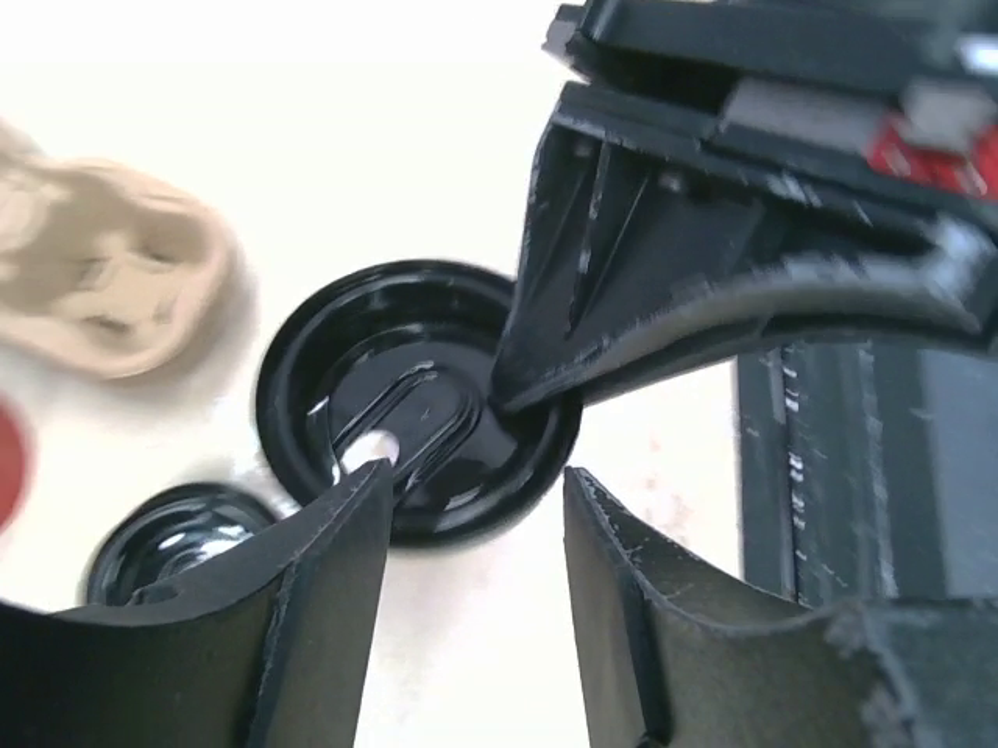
Tell me how much farther the gripper must advance to line up with the lidless tan cup. Reply in plain English.
The gripper's remaining advance to be level with the lidless tan cup is 192 millimetres.
The round black plastic lid at (385,351), left or right of the fingertips, and how much? Reply in plain English.
The TCP must translate sideways to align with the round black plastic lid at (385,351), by 29 millimetres left.
Which side of the fingers is the lidless tan cup on, and how far over? Reply in plain English.
Compared with the fingertips, the lidless tan cup sits off to the side by 209 millimetres left.
Report the distance the round black plastic lid at (385,351) lies ahead of the fingertips along the gripper's heading. Reply in plain English.
Looking down the gripper's axis, the fingertips are behind the round black plastic lid at (385,351) by 49 millimetres.
